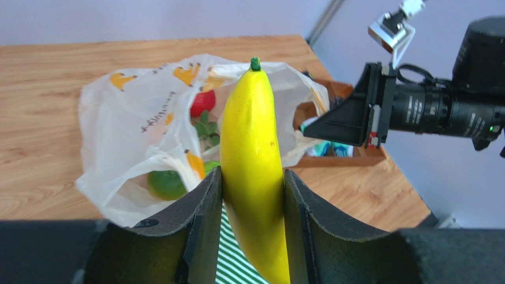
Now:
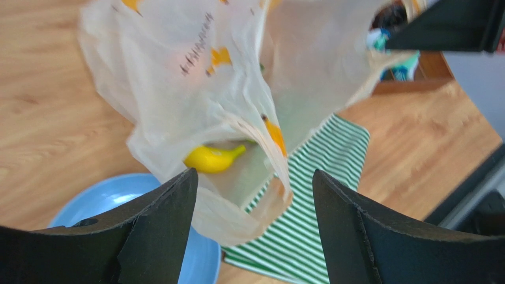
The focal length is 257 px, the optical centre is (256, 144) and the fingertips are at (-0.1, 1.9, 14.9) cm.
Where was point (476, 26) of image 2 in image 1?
[356, 127]
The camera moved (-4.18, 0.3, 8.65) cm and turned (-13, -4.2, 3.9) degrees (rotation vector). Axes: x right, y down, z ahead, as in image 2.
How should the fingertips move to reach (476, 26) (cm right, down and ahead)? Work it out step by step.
Same point in image 1: (356, 127)
Lens distortion: small
With the camera's turn undone = (356, 127) rotated by (13, 4.2, -3.9) degrees = (380, 57)
Disparity in x = 380 - 476 = -96 px
Pixels from centre = 380 - 256 = 124 px
Depth = (focal length * move right - pixels from centre * move ahead) / disparity = (257 * (-4.18) - 124 * 8.65) / (-96) = (-1074.26 - 1072.6) / (-96) = -2146.86 / (-96) = 22.4 cm
Right of the camera ~ 19.4 cm
Down from the camera ~ -10.4 cm
Offset = (right, down, depth) - fingertips = (19.4, -10.4, 22.4) - (-0.1, 1.9, 14.9) = (19.5, -12.3, 7.5) cm
Between the fingers? no
